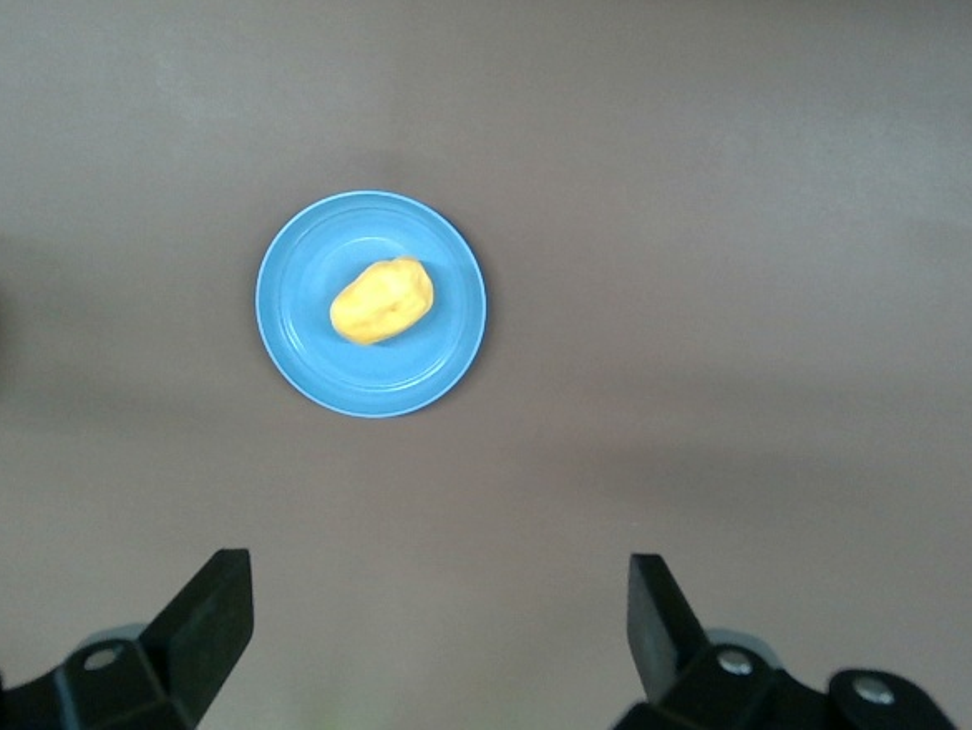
(1) find the forward offset of the potato from the fingertips along the gripper's pointing direction
(a) 14.4 in
(b) 9.6 in
Solution: a
(2) left or right of the jaws: the potato
(a) left
(b) right
Solution: a
